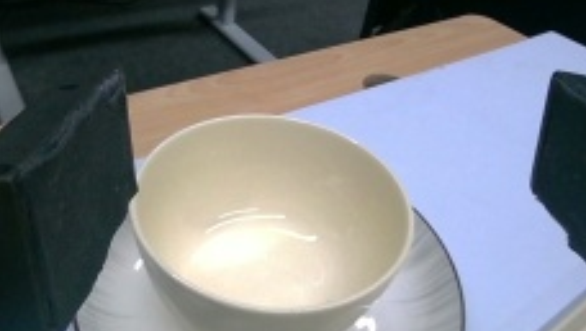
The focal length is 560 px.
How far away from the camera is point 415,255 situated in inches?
11.78

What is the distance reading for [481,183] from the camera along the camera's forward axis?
39.0 centimetres

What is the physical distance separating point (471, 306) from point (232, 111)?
24.0cm

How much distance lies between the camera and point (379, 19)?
1.55 meters

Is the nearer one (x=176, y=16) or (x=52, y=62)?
(x=52, y=62)

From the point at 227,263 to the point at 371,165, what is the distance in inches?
3.58

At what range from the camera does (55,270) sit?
3.02 inches

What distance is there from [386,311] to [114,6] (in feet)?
6.31

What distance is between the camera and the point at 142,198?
24.4 cm

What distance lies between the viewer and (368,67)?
53.8 centimetres

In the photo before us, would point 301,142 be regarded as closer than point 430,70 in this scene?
Yes

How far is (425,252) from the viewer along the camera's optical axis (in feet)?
0.97

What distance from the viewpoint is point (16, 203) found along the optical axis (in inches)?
2.71

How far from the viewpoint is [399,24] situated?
1.51m

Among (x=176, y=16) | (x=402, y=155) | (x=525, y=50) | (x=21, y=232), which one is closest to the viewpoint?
(x=21, y=232)

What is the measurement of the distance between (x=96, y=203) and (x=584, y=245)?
82 millimetres

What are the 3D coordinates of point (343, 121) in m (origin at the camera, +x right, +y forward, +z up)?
(0.038, 0.425, 0.034)

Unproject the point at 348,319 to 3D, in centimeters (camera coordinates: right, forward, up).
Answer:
(2.1, 21.9, -5.9)

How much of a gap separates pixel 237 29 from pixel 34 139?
6.137 feet

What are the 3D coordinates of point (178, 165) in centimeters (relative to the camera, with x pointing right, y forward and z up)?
(-5.5, 26.9, 0.0)

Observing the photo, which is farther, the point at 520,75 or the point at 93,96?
the point at 520,75

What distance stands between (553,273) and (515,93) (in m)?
0.22

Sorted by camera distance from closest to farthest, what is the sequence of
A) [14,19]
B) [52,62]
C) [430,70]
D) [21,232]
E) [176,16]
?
[21,232], [430,70], [52,62], [14,19], [176,16]
